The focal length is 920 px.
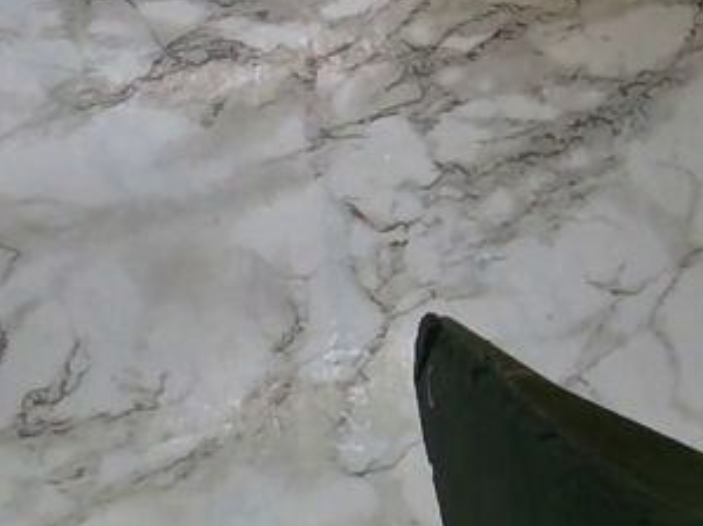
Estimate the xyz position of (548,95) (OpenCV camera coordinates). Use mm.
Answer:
(76, -66, 373)

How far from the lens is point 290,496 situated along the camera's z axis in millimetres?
334

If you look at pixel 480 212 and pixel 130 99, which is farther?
pixel 480 212

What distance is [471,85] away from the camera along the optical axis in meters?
0.357

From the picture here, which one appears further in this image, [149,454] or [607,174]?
[607,174]

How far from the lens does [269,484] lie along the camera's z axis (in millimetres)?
330

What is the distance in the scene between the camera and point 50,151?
0.286m

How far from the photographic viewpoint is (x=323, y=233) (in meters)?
0.332

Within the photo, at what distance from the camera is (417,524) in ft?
1.177

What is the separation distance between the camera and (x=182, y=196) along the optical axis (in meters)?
0.307

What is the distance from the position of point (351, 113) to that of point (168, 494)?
14.9 centimetres

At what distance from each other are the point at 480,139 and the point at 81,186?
15.4 centimetres

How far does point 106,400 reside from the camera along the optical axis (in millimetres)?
300

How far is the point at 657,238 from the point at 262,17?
193mm

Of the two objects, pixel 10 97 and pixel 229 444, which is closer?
pixel 10 97

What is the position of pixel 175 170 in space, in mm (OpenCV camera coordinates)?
(-60, -31, 305)

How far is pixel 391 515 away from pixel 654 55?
0.215 metres

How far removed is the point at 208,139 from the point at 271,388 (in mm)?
90

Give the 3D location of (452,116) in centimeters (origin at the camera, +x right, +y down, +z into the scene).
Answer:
(3.7, -5.5, 35.4)

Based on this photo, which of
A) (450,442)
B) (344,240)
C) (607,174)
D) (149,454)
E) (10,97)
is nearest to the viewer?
(450,442)

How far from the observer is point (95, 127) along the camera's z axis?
29.2cm

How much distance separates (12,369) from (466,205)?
0.177 m

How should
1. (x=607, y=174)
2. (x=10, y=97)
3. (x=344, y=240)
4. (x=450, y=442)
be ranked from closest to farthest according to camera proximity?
(x=450, y=442) → (x=10, y=97) → (x=344, y=240) → (x=607, y=174)
